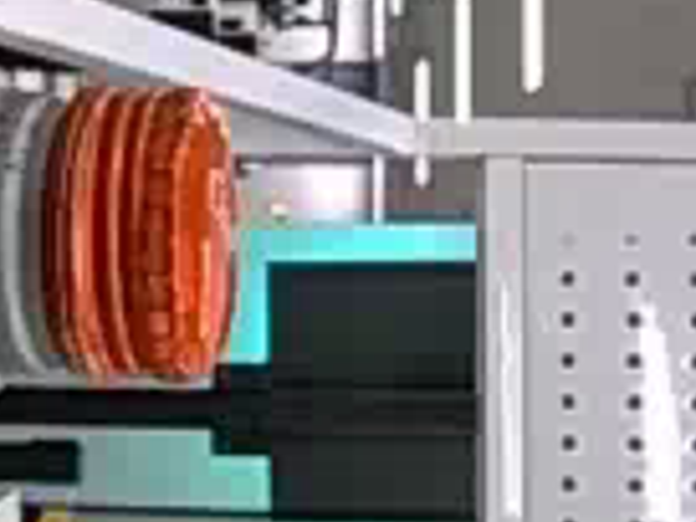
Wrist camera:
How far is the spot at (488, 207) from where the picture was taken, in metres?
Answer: Estimated at 0.457 m.
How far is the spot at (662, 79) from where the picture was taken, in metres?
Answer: Estimated at 4.468 m.
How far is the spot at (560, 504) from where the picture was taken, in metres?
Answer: Estimated at 0.454 m.
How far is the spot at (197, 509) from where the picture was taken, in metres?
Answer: Estimated at 2.086 m.
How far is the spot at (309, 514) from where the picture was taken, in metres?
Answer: Estimated at 1.458 m.
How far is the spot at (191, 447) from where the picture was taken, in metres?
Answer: Estimated at 2.105 m.
